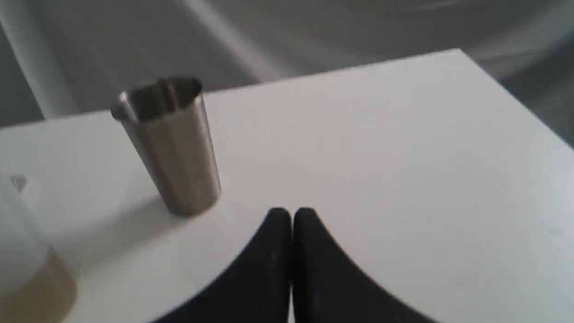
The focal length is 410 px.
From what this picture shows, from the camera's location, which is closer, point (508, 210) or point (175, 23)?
point (508, 210)

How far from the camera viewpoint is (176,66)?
1.145m

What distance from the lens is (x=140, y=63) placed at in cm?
113.0

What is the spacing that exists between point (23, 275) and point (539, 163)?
1.722 feet

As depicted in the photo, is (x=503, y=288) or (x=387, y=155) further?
(x=387, y=155)

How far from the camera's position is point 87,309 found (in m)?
0.372

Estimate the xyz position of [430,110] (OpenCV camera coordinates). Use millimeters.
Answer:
(212, -76, 607)

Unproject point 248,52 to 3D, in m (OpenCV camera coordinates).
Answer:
(-0.109, -0.305, 1.142)

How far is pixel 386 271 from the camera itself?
37.2 centimetres

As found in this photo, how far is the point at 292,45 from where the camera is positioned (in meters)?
1.146

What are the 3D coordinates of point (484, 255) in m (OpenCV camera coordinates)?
(0.178, 0.085, 0.374)

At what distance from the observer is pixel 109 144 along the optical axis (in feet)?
2.040

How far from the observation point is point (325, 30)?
113.0cm

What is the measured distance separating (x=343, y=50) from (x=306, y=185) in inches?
30.71

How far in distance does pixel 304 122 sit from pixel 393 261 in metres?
0.292

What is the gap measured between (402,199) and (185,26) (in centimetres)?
84.5

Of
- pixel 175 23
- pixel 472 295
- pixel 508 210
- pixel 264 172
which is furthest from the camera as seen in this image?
pixel 175 23

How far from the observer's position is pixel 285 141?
1.905ft

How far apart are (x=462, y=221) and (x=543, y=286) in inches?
3.58

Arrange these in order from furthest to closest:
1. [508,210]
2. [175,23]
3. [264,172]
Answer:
[175,23] > [264,172] > [508,210]

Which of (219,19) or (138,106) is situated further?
(219,19)

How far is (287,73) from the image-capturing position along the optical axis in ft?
3.917

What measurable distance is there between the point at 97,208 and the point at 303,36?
80.3 centimetres
